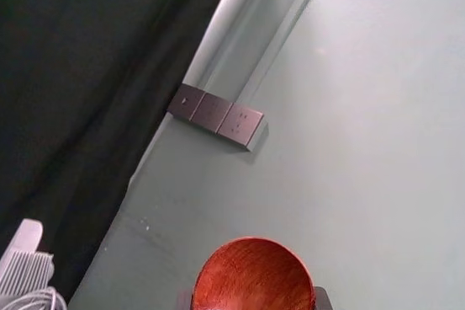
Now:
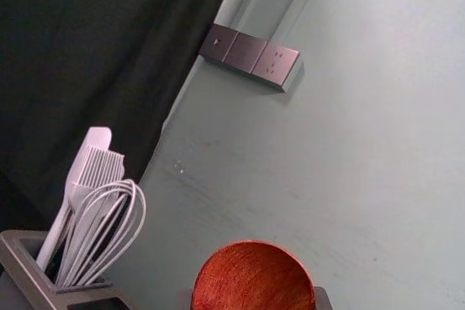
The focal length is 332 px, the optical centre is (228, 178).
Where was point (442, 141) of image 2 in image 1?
[399, 205]
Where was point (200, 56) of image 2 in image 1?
[169, 113]
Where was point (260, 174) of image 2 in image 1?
[225, 233]
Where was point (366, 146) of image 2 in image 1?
[327, 207]
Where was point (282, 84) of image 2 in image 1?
[246, 144]
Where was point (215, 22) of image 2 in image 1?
[184, 82]
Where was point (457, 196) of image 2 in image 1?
[416, 260]
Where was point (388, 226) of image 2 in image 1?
[351, 289]
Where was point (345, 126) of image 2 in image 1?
[307, 187]
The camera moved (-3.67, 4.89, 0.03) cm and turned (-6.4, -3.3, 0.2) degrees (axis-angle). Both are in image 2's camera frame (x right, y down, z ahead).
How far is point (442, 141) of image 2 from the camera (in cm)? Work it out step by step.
In image 1: (399, 205)
Lens distortion: small
Without the rotation = (399, 205) rotated by (6.4, 3.3, -0.2) degrees = (423, 167)
Disparity in y = 167 - 141 = 26 px
Pixels from centre = 167 - 178 = -11 px
Depth = (focal length · move down - pixels from centre · move ahead) / disparity = (332 · 4.89 - (-11) · 0.03) / 26 = (1623.48 - (-0.33)) / 26 = 1623.81 / 26 = 62.5 cm
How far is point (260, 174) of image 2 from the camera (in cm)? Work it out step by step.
In image 1: (225, 233)
Lens distortion: small
Without the rotation = (225, 233) rotated by (6.4, 3.3, -0.2) degrees = (244, 195)
Disparity in y = 195 - 174 = 21 px
Pixels from centre = 195 - 178 = 17 px
Depth = (focal length · move down - pixels from centre · move ahead) / disparity = (332 · 4.89 - 17 · 0.03) / 21 = (1623.48 - 0.51) / 21 = 1622.97 / 21 = 77.3 cm
